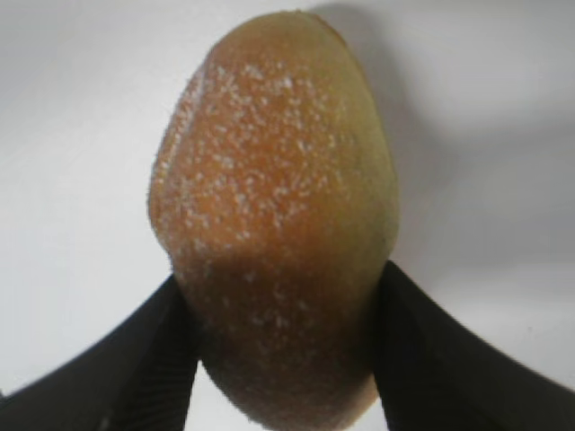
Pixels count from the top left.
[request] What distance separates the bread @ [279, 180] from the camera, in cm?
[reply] 8.7 centimeters.
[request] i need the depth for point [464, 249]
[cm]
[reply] 15.7 centimeters.
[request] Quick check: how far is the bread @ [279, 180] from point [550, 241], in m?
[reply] 0.113 meters.
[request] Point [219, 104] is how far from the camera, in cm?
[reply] 9.4 centimeters.
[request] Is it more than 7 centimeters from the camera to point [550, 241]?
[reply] Yes.
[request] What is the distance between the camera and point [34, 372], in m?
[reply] 0.213 meters.
